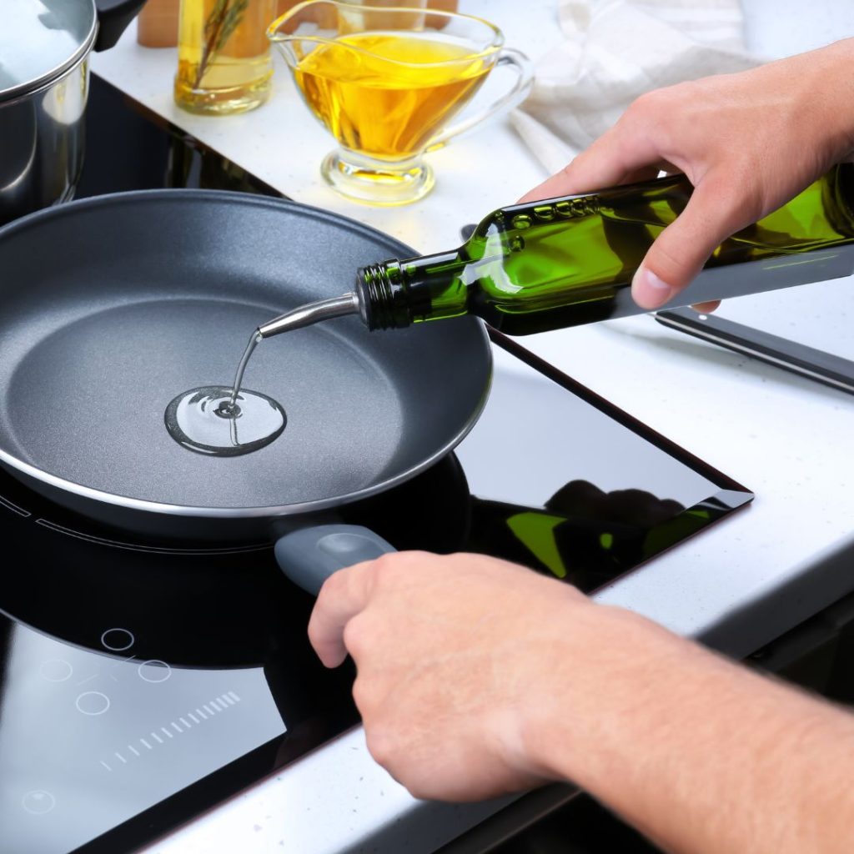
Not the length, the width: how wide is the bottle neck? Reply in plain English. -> I'd estimate 3 cm.
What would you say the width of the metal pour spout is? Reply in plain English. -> My estimate is 1 cm.
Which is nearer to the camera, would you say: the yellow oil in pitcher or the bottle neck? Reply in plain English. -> It looks like the bottle neck is nearer.
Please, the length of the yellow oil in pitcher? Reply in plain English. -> Estimated 11 cm.
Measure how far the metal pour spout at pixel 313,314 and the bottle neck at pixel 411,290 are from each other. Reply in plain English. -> Roughly 5 cm.
